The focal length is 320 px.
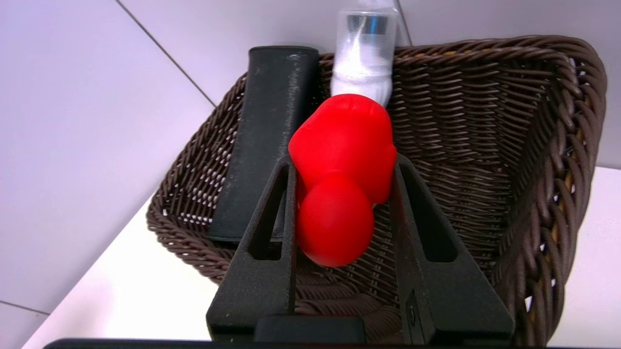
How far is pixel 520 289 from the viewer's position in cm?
11.4

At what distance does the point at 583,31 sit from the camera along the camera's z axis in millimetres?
165

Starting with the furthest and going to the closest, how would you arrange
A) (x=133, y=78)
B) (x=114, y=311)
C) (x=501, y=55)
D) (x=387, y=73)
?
(x=133, y=78) > (x=114, y=311) > (x=387, y=73) > (x=501, y=55)

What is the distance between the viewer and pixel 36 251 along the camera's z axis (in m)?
0.43

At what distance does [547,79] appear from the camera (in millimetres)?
169

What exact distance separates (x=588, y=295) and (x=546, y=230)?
0.11m

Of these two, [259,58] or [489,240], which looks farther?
[259,58]

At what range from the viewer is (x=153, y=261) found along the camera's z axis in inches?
15.62

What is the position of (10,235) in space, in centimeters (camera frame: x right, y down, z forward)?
(-38.9, 7.6, 40.2)

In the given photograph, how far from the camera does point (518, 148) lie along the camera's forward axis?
0.696 feet

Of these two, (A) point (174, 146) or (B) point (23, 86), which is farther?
(A) point (174, 146)

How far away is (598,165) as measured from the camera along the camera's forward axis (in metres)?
0.23

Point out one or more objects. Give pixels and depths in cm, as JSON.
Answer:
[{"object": "long black case", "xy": [271, 121], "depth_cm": 24.9}, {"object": "translucent white bottle", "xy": [363, 53], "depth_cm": 20.5}]

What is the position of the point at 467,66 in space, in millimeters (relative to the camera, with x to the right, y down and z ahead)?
(98, -70, 197)

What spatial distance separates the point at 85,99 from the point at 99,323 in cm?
29.0

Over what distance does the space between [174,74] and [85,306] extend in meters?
0.35

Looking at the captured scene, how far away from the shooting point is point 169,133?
1.688ft
